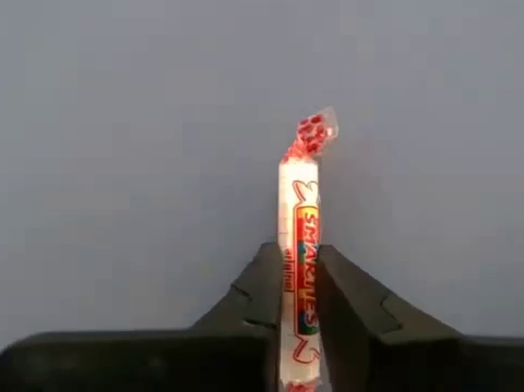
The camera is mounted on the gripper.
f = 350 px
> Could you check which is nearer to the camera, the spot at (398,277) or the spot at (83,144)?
spot at (398,277)
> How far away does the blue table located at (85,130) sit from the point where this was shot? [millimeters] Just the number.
134
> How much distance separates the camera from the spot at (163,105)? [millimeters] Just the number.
131
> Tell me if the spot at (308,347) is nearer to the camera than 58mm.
No.
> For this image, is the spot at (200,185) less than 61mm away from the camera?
No.
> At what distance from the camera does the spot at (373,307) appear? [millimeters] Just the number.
67
